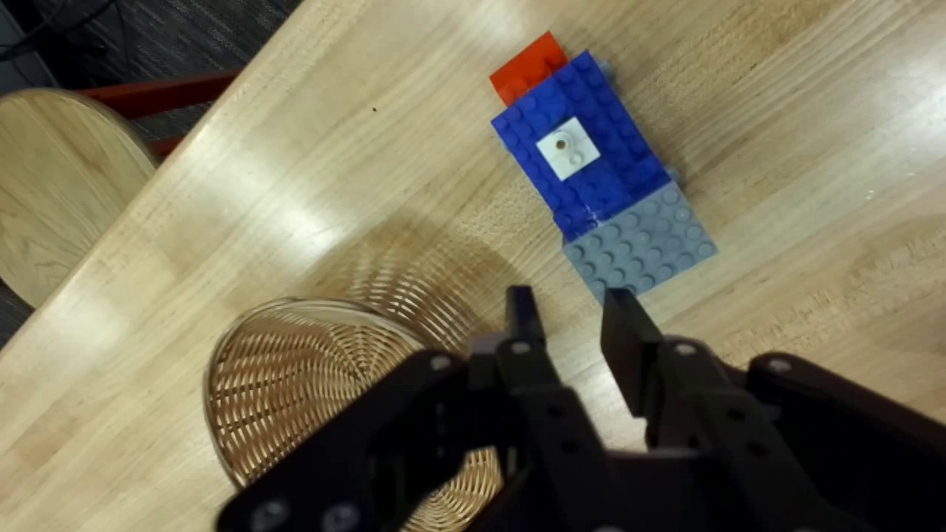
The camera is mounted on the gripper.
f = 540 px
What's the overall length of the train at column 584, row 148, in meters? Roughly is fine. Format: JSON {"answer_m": 0.12}
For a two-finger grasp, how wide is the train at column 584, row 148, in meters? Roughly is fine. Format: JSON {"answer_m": 0.04}
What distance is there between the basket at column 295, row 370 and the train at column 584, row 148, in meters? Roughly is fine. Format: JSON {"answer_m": 0.22}
